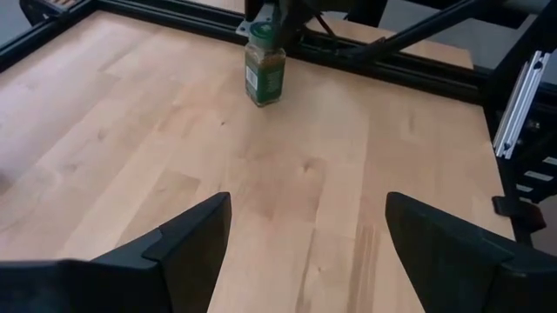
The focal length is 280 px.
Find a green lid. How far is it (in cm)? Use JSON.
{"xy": [262, 29], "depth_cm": 34.9}
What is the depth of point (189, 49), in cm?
48.7
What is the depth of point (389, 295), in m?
0.28
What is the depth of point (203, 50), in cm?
48.8
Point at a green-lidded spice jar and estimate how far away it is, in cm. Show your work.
Location: (265, 59)
Endpoints: (265, 22), (265, 104)
Span in the image = 104 - 22 = 82 px
Physical span: about 11.1 cm
Distance = focal length * physical span / span in the image = 280 * 11.1 / 82 = 37.9 cm
